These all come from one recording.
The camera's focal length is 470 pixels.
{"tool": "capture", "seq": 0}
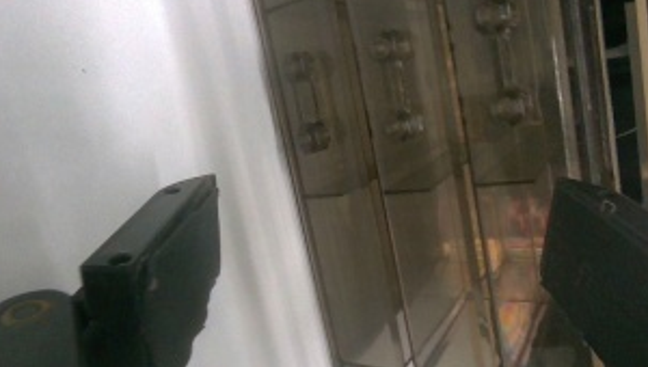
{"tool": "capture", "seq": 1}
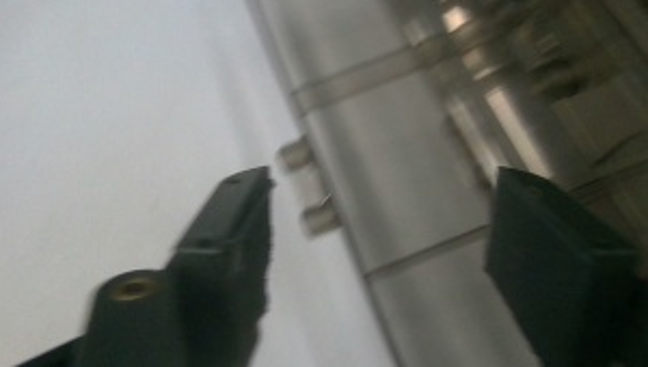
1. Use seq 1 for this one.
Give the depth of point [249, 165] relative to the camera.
Approx. 21.8 cm.
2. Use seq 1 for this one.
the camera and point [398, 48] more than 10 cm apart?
Yes.
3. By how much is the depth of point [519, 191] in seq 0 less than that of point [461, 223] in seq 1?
6.2 cm.
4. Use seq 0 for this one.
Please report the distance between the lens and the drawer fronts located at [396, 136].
Approx. 15.7 cm.
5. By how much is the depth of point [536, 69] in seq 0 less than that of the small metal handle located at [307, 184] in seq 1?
8.4 cm.
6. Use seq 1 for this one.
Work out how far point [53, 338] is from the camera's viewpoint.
Approx. 19.3 cm.
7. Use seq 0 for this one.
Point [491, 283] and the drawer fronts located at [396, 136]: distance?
Approx. 5.7 cm.
